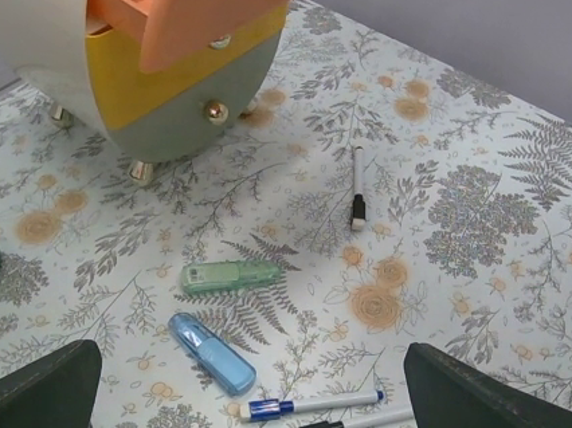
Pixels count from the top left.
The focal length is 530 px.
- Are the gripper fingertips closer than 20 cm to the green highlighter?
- no
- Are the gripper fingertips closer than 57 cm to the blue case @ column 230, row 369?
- yes
